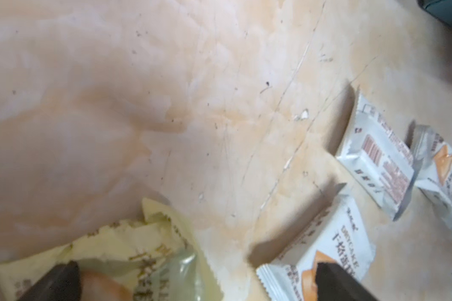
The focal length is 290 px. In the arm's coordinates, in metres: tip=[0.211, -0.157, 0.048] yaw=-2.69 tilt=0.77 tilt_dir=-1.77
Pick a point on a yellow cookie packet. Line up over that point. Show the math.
Yellow cookie packet: at (158, 252)
Spot straight below the gripper: (174, 263)
Error right in the image ~ -0.006 m
Error up in the image ~ 0.004 m
Image right, in the arm's axes = (cos(yaw), sin(yaw)) = (cos(-2.69), sin(-2.69)) = (-0.900, -0.436)
Image up, in the arm's axes = (-sin(yaw), cos(yaw)) = (0.436, -0.900)
Move = error right * image right + error up * image up = -0.006 * (-0.900, -0.436) + 0.004 * (0.436, -0.900) = (0.007, -0.001) m
Goal = tip + move = (0.211, -0.157) + (0.007, -0.001) = (0.218, -0.158) m
Length of the move = sqrt(0.007**2 + (-0.001)**2) = 0.007 m
Lined up already (within 0.02 m)? 0.007 < 0.02, so yes
